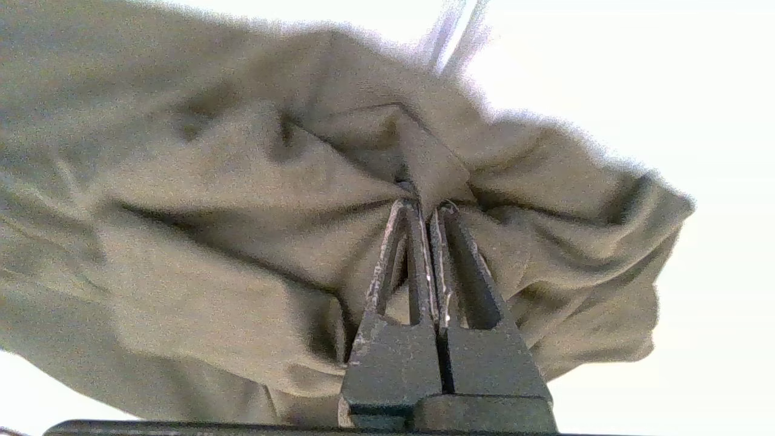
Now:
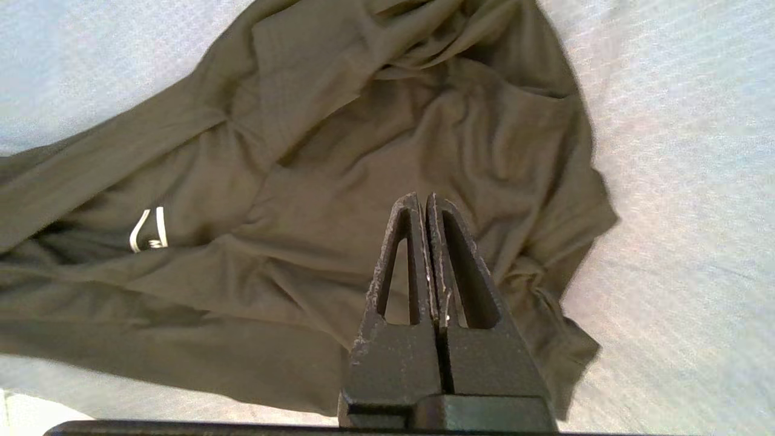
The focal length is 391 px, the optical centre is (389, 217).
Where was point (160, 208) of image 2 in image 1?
out of view
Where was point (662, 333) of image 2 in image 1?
[644, 388]
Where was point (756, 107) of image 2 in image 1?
out of view
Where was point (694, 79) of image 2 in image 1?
out of view
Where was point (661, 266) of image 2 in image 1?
[677, 322]
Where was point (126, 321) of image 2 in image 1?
out of view
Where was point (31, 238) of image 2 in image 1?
out of view
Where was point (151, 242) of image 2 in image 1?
out of view
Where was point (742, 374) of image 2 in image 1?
out of view
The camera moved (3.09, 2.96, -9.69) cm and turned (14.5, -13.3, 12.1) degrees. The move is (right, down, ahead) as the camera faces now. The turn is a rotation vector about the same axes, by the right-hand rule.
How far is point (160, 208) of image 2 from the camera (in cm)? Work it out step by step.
Match in image 1: out of view, so can't triangulate
Estimated depth ~ 31.9 cm
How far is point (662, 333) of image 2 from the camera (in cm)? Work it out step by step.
Match in image 1: (644, 388)
Lens distortion: small
Without the rotation = (644, 388) rotated by (-14.5, 13.3, -12.1) degrees = (925, 489)
Parallax in x = 925 - 662 = 263 px
Pixels from centre = 925 - 389 = 536 px
Depth = (focal length * move right - pixels from centre * move ahead) / parallax = (391 * 3.09 - 536 * (-9.69)) / 263 = (1208.19 - (-5193.84)) / 263 = 6402.03 / 263 = 24.3 cm
